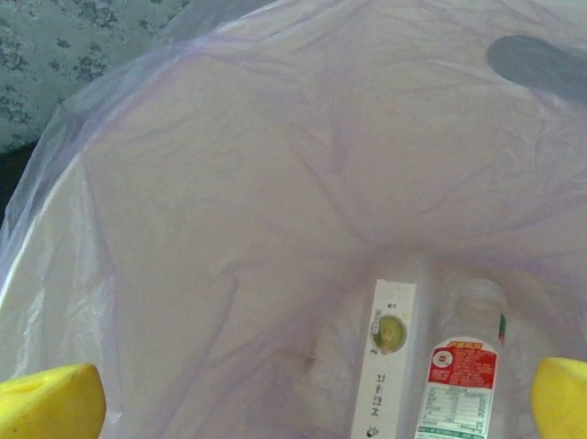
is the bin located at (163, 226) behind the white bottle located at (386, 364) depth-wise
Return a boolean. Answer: false
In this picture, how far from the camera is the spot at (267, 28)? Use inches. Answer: 7.0 in
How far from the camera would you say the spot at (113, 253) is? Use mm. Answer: 190 mm
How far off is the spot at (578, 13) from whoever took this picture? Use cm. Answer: 14.4 cm
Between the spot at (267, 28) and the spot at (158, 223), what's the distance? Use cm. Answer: 10.4 cm
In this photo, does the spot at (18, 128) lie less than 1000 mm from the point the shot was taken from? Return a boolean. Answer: true
